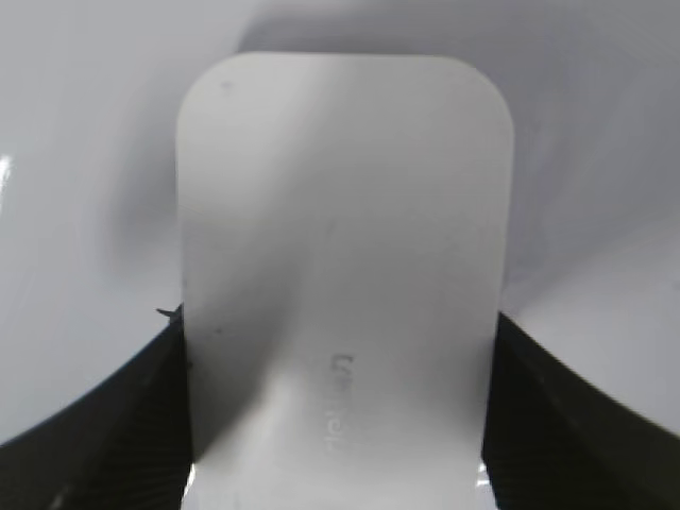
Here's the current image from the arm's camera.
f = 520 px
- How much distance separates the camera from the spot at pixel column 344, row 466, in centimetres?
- It's roughly 10.4 cm from the lens.
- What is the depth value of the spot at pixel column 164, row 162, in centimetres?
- The depth is 14.2 cm.
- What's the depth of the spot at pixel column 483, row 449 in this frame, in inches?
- About 4.2 in from the camera.
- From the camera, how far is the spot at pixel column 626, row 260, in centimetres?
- That's 13.6 cm.
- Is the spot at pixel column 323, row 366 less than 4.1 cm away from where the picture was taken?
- no
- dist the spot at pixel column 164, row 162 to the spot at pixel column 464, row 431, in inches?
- 4.0 in
